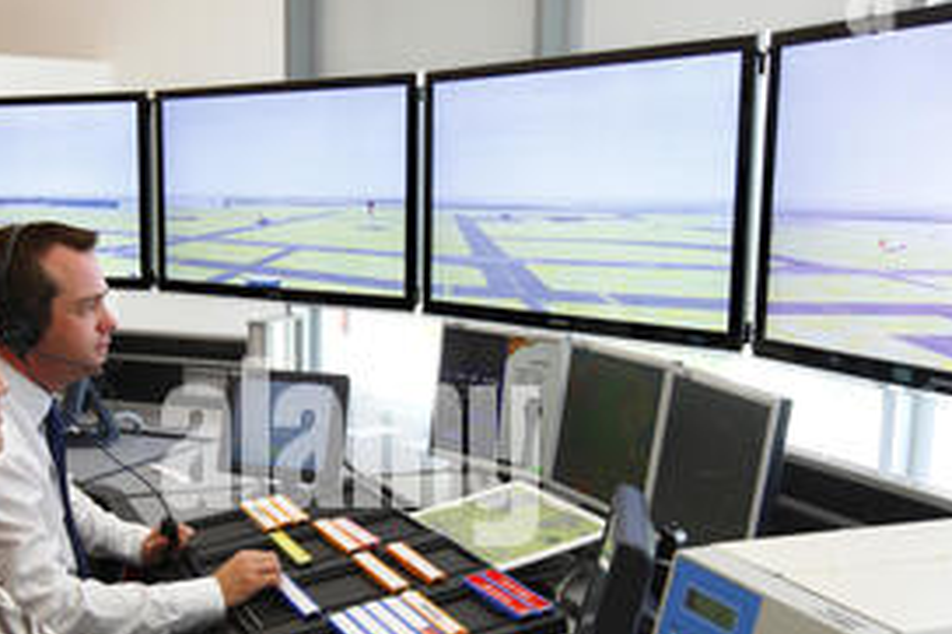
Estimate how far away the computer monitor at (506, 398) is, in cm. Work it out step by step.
Edges: (505, 330), (488, 463)
Physical size ≈ 22.9 cm
Size in pixels = √((505 - 488)² + (463 - 330)²) = 134 px
Focal length ≈ 1260 px
Distance from the camera = focal length · physical size / size in pixels = 1260 · 22.9 / 134 = 215.3 cm
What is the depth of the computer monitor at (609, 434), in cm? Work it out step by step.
Edges: (620, 351), (591, 500)
Physical size ≈ 22.0 cm
Size in pixels = √((620 - 591)² + (500 - 351)²) = 152 px
Distance from the camera = focal length · physical size / size in pixels = 1260 · 22.0 / 152 = 182.4 cm
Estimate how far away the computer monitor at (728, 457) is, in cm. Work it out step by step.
Edges: (728, 379), (696, 545)
Physical size ≈ 20.6 cm
Size in pixels = √((728 - 696)² + (545 - 379)²) = 169 px
Distance from the camera = focal length · physical size / size in pixels = 1260 · 20.6 / 169 = 153.6 cm
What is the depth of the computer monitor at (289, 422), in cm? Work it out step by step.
Edges: (229, 429), (347, 429)
Physical size ≈ 23.3 cm
Size in pixels = 347 - 229 = 118 px
Distance from the camera = focal length · physical size / size in pixels = 1260 · 23.3 / 118 = 248.8 cm
